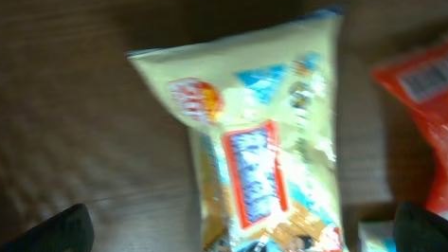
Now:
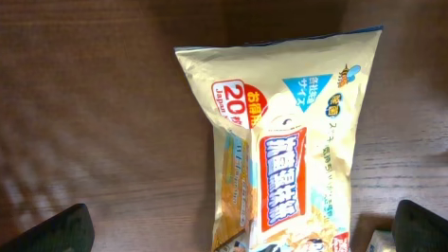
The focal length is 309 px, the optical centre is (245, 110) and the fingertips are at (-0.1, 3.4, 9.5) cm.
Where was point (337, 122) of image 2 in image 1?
[306, 112]
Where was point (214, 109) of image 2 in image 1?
[173, 108]
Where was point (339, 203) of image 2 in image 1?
[323, 196]
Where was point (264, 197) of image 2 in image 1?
[238, 193]
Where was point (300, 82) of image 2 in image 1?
[254, 75]
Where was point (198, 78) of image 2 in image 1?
[154, 79]
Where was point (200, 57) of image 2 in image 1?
[154, 59]
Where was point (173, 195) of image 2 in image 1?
[164, 198]
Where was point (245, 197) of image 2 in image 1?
[221, 195]
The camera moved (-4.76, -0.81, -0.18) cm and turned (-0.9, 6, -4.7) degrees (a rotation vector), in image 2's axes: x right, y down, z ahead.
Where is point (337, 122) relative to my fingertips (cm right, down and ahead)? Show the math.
Same point in image 1: (306, 112)
Lens distortion: small
Without the rotation = (306, 112) rotated by (0.9, -6, 4.7) degrees = (273, 111)
Shift in x = 273 - 337 = -64 px
Pixels from centre = 273 - 245 = 28 px
Depth = (focal length * move right - pixels from centre * move ahead) / shift = (309 * (-4.76) - 28 * (-0.18)) / (-64) = (-1470.84 - (-5.04)) / (-64) = -1465.8 / (-64) = 22.9 cm
Right of the camera = (x - centre x) * depth / focal length = (337 - 245) * 22.9 / 309 = 6.8 cm
Down from the camera = (y - centre y) * depth / focal length = (122 - 110) * 22.9 / 309 = 0.9 cm
Offset = (right, down, depth) - fingertips = (6.8, 0.9, 22.9) - (-0.1, 3.4, 9.5) = (6.9, -2.5, 13.4) cm
Would closing now pinch that exact spot? no
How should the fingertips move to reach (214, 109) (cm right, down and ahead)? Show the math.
Same point in image 1: (173, 108)
Lens distortion: small
Without the rotation = (173, 108) rotated by (0.9, -6, 4.7) degrees = (139, 96)
Shift in x = 139 - 214 = -75 px
Pixels from centre = 139 - 245 = -106 px
Depth = (focal length * move right - pixels from centre * move ahead) / shift = (309 * (-4.76) - (-106) * (-0.18)) / (-75) = (-1470.84 - 19.08) / (-75) = -1489.92 / (-75) = 19.9 cm
Right of the camera = (x - centre x) * depth / focal length = (214 - 245) * 19.9 / 309 = -2.0 cm
Down from the camera = (y - centre y) * depth / focal length = (109 - 110) * 19.9 / 309 = -0.1 cm
Offset = (right, down, depth) - fingertips = (-2.0, -0.1, 19.9) - (-0.1, 3.4, 9.5) = (-1.9, -3.5, 10.4) cm
Would closing now pinch that exact spot? no
